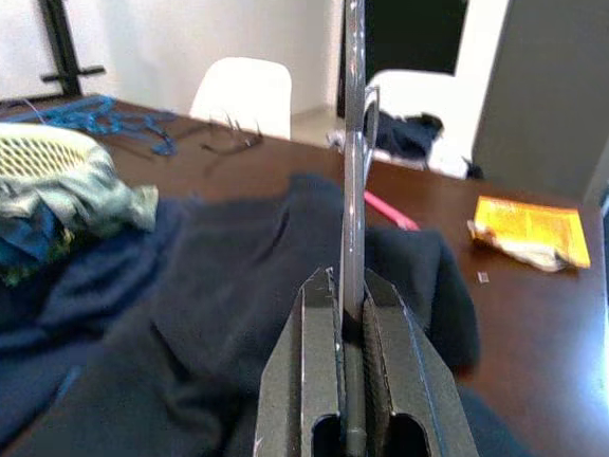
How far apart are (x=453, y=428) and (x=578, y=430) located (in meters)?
0.281

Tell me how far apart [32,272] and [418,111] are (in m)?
0.944

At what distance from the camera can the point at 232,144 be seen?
740mm

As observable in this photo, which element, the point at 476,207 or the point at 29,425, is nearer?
the point at 29,425

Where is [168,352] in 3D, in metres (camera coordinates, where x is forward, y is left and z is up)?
(0.199, 0.063, -0.058)

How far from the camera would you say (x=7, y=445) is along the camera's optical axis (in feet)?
0.807

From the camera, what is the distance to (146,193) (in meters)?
0.429

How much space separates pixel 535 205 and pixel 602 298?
0.177 metres

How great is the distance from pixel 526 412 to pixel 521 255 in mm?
186

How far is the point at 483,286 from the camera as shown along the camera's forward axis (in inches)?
15.78

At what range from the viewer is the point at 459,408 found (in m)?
0.069

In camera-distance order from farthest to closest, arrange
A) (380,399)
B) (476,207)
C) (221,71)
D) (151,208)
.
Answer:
(221,71)
(476,207)
(151,208)
(380,399)

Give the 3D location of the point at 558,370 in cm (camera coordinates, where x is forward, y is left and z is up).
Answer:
(31.7, -18.9, -10.6)

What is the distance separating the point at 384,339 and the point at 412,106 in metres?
1.082

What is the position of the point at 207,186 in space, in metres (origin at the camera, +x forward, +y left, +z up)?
(0.584, 0.132, 0.056)

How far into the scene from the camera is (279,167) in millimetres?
652

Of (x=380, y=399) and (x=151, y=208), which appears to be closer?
(x=380, y=399)

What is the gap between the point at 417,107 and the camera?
1073mm

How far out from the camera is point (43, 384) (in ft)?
0.891

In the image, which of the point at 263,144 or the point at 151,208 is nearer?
the point at 151,208

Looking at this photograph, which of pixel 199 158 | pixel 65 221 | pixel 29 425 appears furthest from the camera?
pixel 199 158

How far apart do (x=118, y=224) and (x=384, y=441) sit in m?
0.362

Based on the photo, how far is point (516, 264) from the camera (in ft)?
1.405
